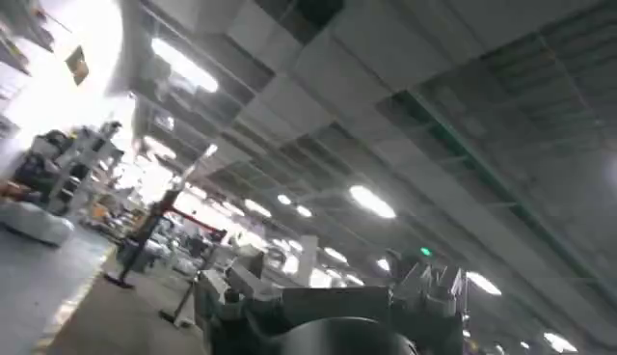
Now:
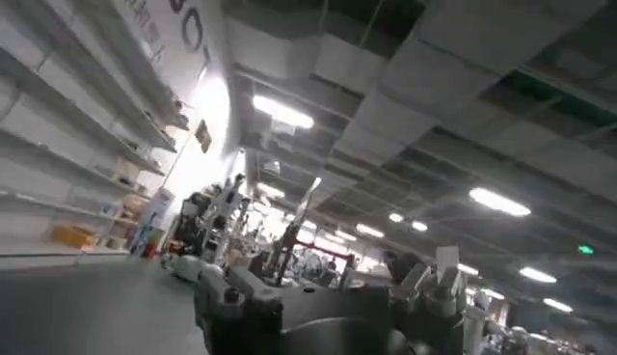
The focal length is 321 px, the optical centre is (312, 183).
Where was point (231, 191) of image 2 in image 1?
[102, 138]
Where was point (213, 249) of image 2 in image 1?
[65, 200]
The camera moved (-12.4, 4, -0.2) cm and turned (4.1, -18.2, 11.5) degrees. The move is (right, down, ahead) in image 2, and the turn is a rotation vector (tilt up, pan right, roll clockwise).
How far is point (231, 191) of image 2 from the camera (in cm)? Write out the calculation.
Same point in image 1: (102, 138)
Lens distortion: small
With the camera's turn undone = (102, 138) rotated by (-4.1, 18.2, -11.5) degrees = (224, 193)
Shift in x = 224 - 231 = -7 px, too small to triangulate
Estimated depth ≈ 470.3 cm
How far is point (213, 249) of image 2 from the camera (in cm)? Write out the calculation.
Same point in image 1: (65, 200)
Lens distortion: small
With the camera's turn undone = (65, 200) rotated by (-4.1, 18.2, -11.5) degrees = (206, 251)
Shift in x = 206 - 213 = -7 px, too small to triangulate
Estimated depth ≈ 507.2 cm
